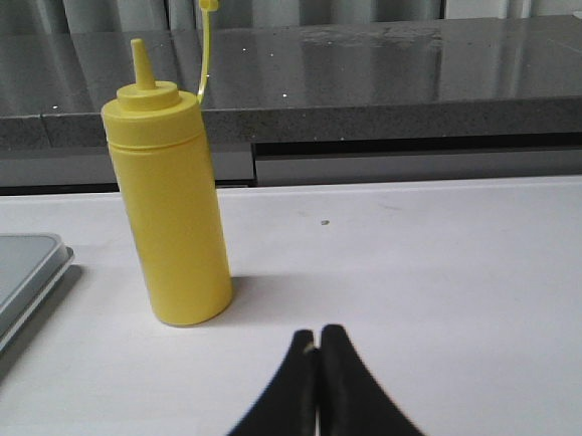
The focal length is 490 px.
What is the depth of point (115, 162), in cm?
31.7
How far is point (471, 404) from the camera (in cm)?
30.5
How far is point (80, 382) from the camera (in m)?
0.334
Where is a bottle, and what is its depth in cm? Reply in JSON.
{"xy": [153, 121], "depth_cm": 29.8}
